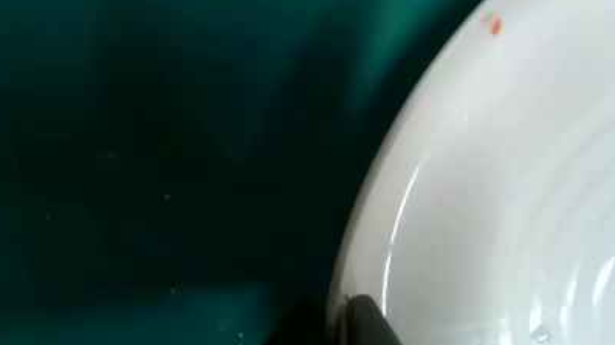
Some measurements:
<question>What's the depth of the spot at pixel <432, 194> in this frame? Reply in plain English.</question>
<answer>From the viewpoint of this photo, the spot at pixel <432, 194> is 107 mm away.</answer>
<question>What's the camera's distance to the spot at pixel <454, 260>? Reply in plain English.</question>
<answer>In this image, the depth of the spot at pixel <454, 260> is roughly 113 mm.</answer>
<question>Could you estimate how far the spot at pixel <302, 229> is from the camera? Reply in plain English.</question>
<answer>Relative to the camera, the spot at pixel <302, 229> sits at a depth of 107 mm.</answer>
